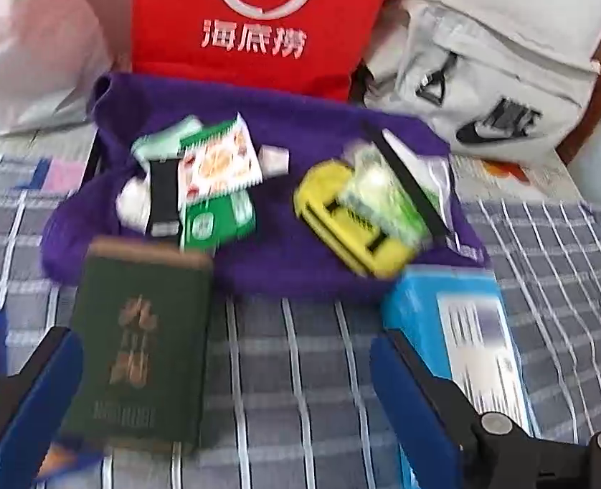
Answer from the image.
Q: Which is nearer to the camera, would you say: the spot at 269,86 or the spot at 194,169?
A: The spot at 194,169
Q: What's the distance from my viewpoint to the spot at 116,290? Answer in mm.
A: 232 millimetres
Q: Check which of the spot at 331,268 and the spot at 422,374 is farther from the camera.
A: The spot at 331,268
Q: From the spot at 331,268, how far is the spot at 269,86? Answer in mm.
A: 195 millimetres
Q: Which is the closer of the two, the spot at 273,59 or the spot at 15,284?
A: The spot at 15,284
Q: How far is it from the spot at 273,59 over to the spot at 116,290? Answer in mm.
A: 273 millimetres
